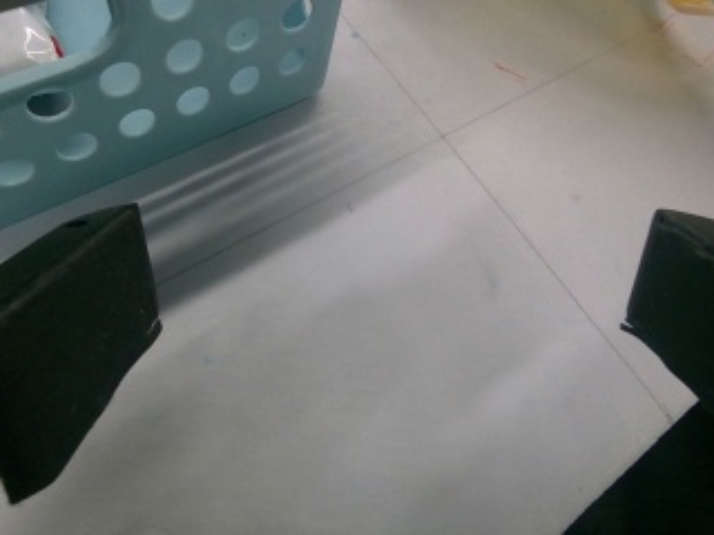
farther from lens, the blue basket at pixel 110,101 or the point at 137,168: the point at 137,168
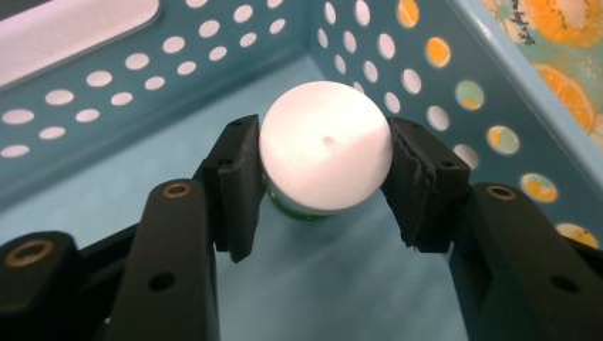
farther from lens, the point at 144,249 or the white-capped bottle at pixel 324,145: the white-capped bottle at pixel 324,145
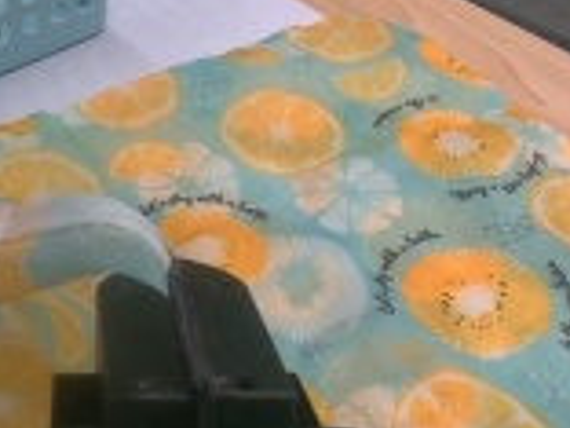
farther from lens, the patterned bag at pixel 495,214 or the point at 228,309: the patterned bag at pixel 495,214
